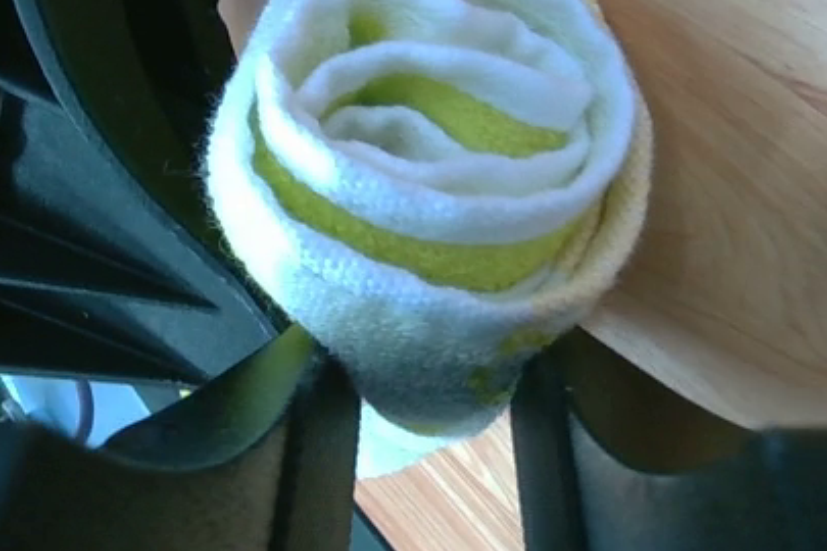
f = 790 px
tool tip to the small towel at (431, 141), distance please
Close to 0.058 meters.
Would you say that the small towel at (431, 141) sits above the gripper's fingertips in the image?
Yes.
